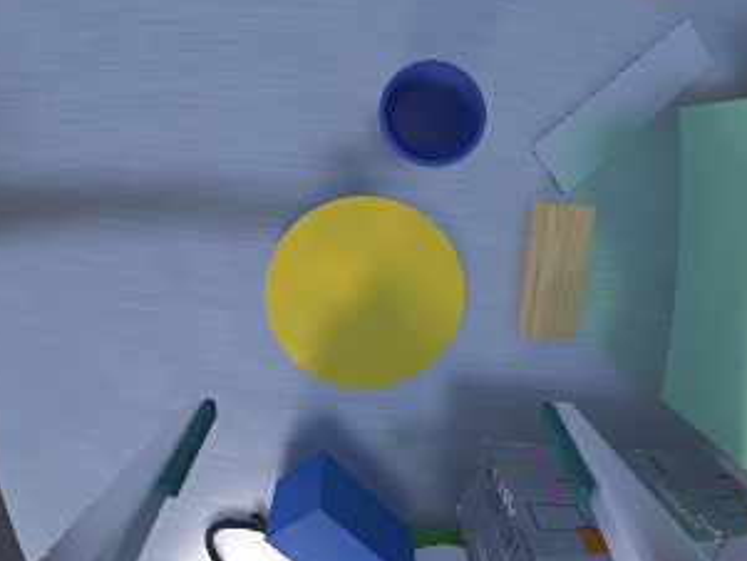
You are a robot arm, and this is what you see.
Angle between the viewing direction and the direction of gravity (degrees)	14 degrees
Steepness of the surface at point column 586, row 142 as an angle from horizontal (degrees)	0 degrees
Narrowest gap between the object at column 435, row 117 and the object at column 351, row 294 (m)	0.024 m
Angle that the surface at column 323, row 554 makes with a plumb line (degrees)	90 degrees
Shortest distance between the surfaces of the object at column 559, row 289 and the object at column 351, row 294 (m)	0.033 m
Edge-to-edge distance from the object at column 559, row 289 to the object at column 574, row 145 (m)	0.005 m
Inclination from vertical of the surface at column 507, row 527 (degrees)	0 degrees
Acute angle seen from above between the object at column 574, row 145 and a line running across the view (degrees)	39 degrees
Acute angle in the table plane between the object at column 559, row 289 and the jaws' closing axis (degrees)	86 degrees
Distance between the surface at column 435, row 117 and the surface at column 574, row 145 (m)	0.074 m
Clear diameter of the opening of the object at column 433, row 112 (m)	0.040 m
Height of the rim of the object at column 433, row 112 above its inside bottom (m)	0.026 m
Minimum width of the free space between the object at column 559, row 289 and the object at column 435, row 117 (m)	0.050 m
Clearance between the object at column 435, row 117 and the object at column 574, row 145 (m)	0.038 m
